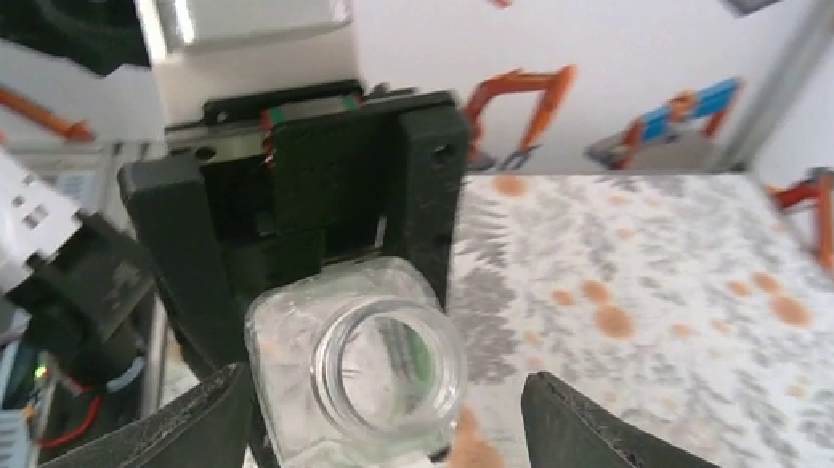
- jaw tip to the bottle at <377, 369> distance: 0.6 centimeters.
